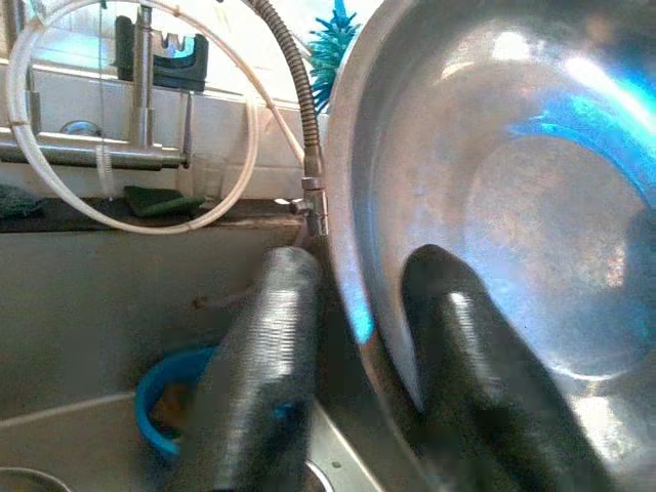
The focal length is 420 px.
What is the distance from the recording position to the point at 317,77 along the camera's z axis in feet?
1.119

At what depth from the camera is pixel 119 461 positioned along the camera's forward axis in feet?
1.318

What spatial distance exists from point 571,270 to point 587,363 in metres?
0.031

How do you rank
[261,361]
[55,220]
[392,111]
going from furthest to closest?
1. [55,220]
2. [392,111]
3. [261,361]

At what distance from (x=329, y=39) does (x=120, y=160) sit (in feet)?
0.739

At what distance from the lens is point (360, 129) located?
0.342ft

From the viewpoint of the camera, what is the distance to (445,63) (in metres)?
0.132

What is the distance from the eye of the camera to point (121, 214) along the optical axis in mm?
409

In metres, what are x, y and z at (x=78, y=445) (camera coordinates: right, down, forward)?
(-0.253, 0.203, 0.408)

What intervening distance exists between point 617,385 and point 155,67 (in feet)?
1.517

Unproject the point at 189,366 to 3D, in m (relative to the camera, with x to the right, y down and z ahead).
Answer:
(-0.168, 0.146, 0.486)

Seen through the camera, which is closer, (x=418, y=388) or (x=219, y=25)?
(x=418, y=388)

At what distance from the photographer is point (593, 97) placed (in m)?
0.157

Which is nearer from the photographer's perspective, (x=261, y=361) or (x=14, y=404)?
(x=261, y=361)

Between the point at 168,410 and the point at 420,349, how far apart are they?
17.64 inches

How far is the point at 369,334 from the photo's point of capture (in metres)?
0.084

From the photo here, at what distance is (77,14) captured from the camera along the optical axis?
0.353m

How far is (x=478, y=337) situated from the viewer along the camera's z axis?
0.064 m

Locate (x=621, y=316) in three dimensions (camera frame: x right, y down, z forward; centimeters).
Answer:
(10.2, 2.5, 14.0)

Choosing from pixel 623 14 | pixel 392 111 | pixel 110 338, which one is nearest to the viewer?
pixel 392 111

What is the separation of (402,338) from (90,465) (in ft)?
1.419

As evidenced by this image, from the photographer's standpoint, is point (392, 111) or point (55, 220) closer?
point (392, 111)

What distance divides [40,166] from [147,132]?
0.320 feet
